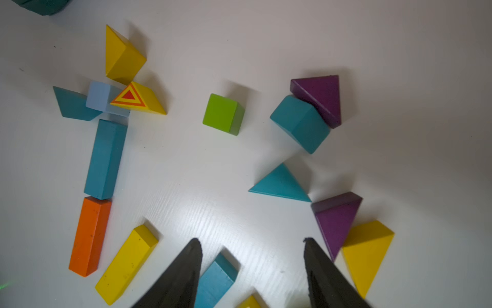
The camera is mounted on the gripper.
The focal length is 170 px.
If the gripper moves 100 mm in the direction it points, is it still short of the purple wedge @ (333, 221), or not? Nope
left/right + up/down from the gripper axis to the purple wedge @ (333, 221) Right: 7.0 cm, down: 2.6 cm
